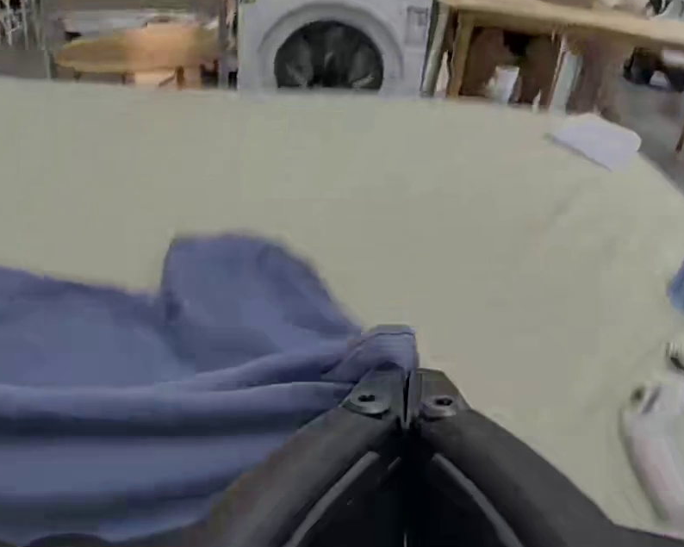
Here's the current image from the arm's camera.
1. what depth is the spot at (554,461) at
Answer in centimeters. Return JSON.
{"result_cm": 35.7}
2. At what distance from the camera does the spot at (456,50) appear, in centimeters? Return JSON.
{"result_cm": 142.1}
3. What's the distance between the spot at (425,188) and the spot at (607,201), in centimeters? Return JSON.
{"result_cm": 29.7}
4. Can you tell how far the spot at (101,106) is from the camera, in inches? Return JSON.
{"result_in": 34.4}
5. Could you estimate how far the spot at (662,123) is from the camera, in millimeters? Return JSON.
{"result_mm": 2730}
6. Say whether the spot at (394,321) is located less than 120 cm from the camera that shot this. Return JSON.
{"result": true}
